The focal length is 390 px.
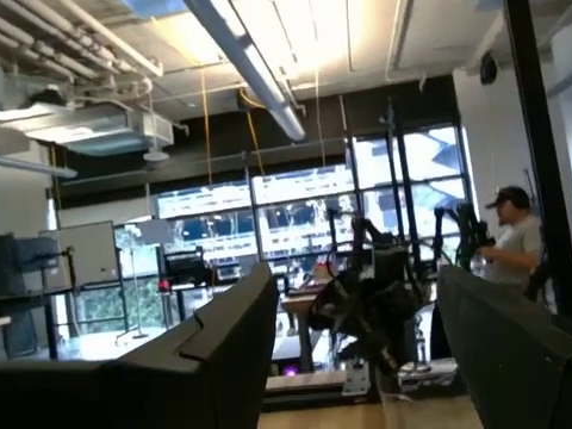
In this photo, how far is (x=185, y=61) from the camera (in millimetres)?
4164

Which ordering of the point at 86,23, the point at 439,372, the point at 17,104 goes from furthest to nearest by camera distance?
1. the point at 17,104
2. the point at 86,23
3. the point at 439,372

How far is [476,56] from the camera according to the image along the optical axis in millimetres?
4466

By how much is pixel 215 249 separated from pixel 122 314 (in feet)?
4.264

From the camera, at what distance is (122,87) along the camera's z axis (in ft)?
14.129

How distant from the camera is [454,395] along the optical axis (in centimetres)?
70.1

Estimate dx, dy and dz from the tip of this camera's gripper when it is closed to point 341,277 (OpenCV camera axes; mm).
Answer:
(78, 89, 563)

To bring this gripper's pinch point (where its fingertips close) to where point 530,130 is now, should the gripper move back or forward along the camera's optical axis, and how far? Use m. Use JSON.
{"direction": "forward", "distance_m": 0.576}

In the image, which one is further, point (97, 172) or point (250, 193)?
point (97, 172)

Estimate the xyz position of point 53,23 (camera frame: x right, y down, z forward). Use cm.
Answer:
(-187.8, -155.3, 331.1)

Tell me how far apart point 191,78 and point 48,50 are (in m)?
1.335

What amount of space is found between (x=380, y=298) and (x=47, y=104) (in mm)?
4365

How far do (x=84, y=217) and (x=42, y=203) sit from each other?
49.5 cm

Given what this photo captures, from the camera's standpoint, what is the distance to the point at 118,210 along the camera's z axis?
529.2 cm

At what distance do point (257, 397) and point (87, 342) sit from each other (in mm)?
5278

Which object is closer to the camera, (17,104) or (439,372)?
(439,372)

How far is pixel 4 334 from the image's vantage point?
3.705 meters

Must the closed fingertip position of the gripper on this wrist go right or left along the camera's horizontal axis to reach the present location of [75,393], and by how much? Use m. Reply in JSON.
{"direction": "left", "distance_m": 0.040}

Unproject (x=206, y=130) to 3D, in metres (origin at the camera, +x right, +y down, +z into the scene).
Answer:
(-1.032, -1.112, 5.239)

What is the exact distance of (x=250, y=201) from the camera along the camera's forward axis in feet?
16.315

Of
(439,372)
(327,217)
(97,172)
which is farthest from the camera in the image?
(97,172)

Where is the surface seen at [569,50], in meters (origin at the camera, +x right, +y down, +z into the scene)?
(2.949, -1.714, 3.747)

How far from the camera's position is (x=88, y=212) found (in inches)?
210.46

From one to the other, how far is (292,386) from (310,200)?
13.322 feet

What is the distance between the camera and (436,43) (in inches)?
160.91

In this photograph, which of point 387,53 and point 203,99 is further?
point 203,99

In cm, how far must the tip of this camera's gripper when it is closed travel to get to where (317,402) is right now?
75.9
